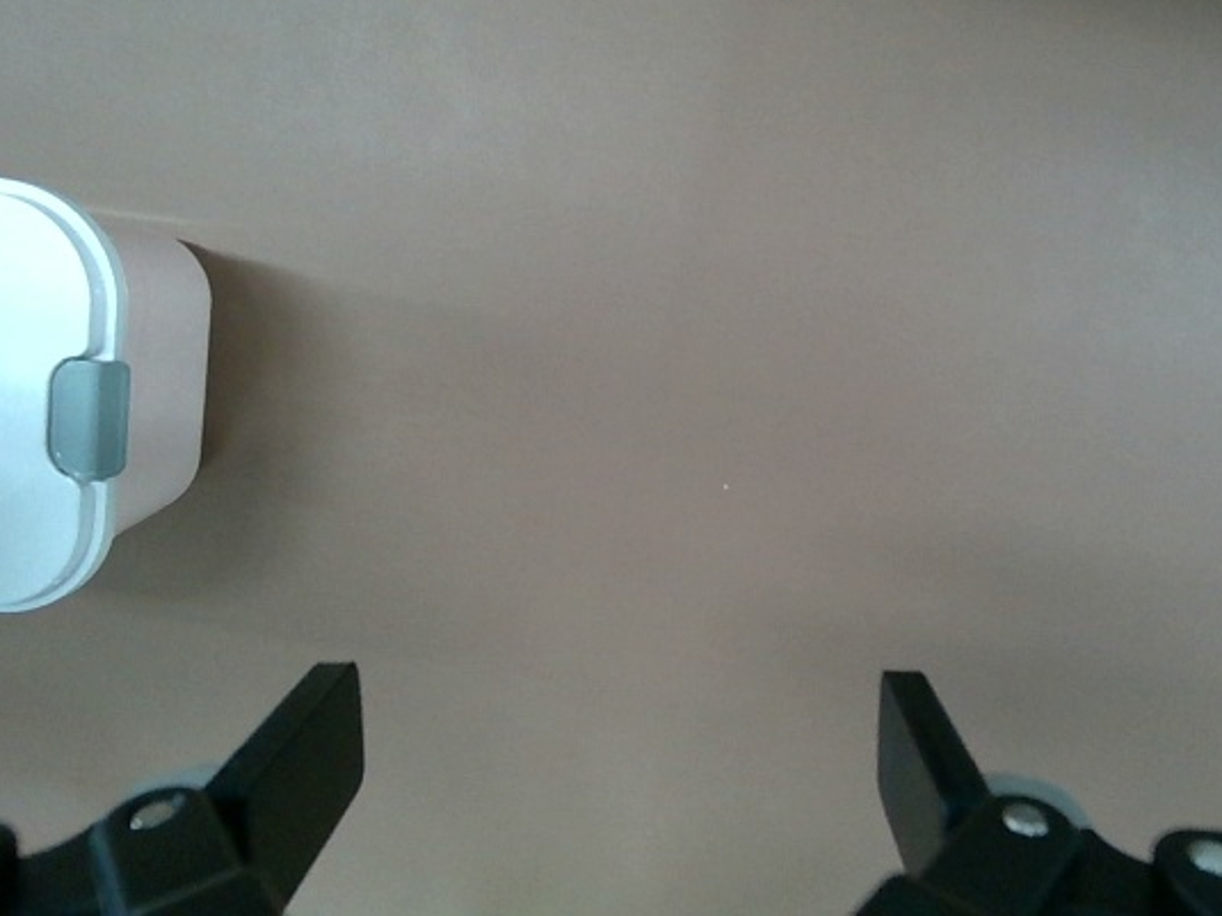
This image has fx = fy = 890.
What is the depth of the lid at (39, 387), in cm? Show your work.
True span ≈ 22.9 cm
Edge pixels: (39, 190), (39, 604)
Span in pixels = 604 - 190 = 414 px
Depth = focal length * true span / span in pixels = 890 * 22.9 / 414 = 49.2 cm
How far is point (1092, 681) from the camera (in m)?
0.624
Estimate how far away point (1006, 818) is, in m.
0.105
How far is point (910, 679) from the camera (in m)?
0.139
